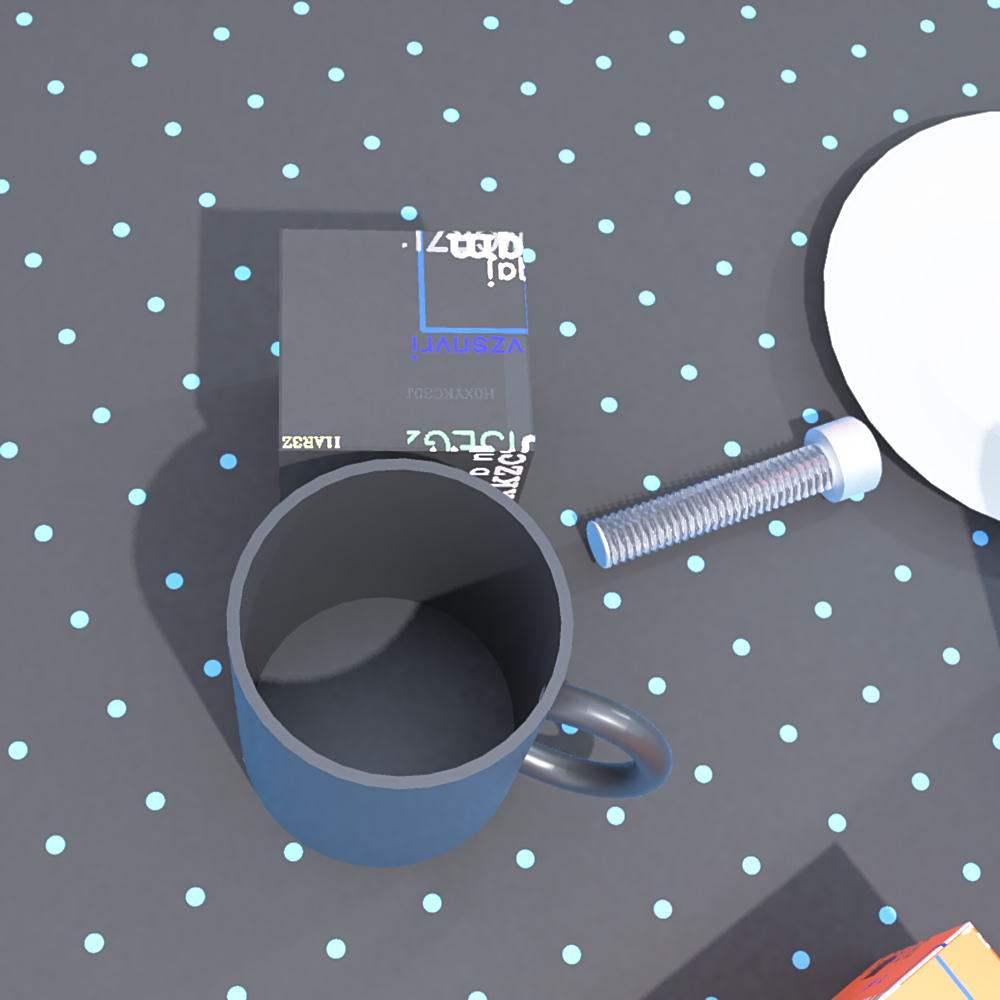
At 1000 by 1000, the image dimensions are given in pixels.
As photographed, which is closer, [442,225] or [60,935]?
[60,935]

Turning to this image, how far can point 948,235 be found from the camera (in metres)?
0.593

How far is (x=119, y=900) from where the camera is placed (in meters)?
0.484

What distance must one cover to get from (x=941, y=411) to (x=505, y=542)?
0.621 feet

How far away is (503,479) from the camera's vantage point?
468mm

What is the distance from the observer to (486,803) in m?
0.459

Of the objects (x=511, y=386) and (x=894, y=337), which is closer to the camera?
(x=511, y=386)

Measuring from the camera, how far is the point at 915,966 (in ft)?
1.411

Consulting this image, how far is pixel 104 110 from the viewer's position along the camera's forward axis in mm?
581

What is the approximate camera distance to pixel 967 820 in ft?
1.706

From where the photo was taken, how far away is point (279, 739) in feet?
1.316

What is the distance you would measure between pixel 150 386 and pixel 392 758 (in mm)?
143

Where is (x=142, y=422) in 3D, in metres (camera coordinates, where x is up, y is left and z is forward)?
(0.024, 0.113, 0.540)

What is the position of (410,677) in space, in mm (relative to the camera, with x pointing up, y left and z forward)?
(-53, 27, 514)

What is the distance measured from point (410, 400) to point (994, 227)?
0.834 ft

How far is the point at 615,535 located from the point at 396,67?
194mm

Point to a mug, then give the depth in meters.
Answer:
(410,664), 0.515 meters

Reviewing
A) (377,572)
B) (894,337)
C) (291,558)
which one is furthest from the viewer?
(894,337)
